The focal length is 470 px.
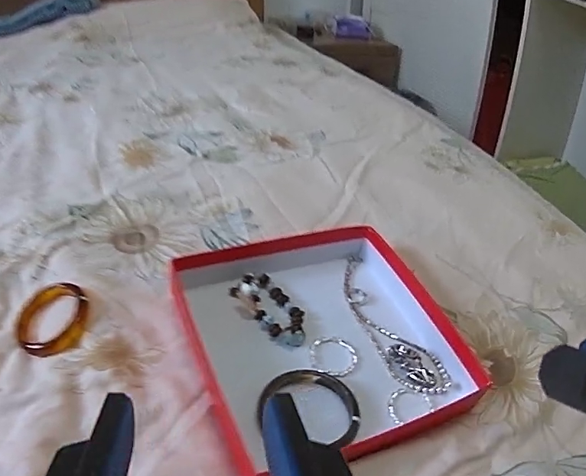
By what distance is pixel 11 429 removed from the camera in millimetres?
286

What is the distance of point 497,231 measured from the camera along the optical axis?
53.1 cm

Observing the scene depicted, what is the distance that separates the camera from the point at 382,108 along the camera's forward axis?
33.27 inches

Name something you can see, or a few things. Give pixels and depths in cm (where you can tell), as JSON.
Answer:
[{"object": "nightstand", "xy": [348, 46], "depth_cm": 177.4}, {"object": "silver chain necklace", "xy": [398, 338]}, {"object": "beaded bracelet", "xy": [271, 307]}, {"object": "amber bangle", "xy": [54, 330]}, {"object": "red box", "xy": [206, 338]}, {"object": "dark bangle", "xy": [307, 404]}]

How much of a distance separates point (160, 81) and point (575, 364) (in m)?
0.955

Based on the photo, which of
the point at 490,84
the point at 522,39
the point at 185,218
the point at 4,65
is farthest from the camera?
the point at 490,84

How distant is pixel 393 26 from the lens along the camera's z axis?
74.30 inches

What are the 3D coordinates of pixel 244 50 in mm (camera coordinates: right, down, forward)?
(-112, -502, 1186)

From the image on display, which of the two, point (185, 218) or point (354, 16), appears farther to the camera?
point (354, 16)

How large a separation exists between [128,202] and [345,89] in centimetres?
56.9

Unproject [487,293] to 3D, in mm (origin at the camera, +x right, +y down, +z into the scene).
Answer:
(203, 52, 455)

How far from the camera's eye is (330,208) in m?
0.541

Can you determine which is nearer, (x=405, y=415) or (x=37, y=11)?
(x=405, y=415)

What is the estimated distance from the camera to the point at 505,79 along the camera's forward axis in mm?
1522

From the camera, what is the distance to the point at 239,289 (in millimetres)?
413

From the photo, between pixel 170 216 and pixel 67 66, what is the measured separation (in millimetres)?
734

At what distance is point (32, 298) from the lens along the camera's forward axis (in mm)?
392

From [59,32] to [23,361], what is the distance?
46.26 inches
